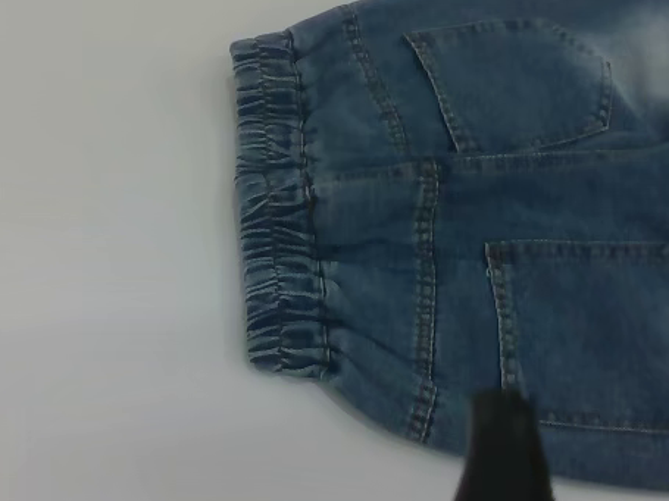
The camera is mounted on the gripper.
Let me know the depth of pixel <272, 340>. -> 482 mm.
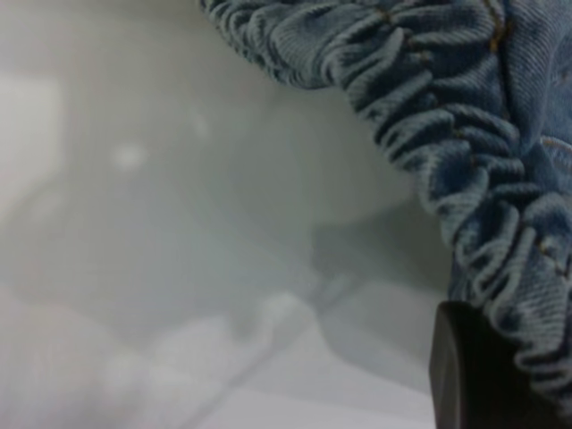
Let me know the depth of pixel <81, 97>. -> 189 mm.
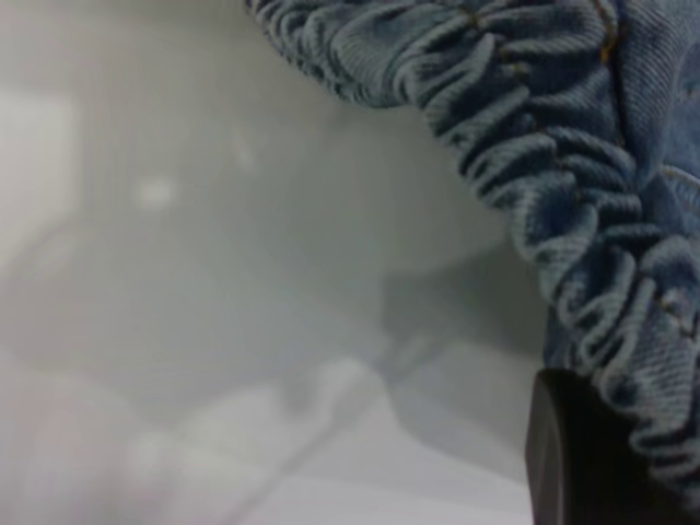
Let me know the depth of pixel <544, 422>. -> 122 mm.
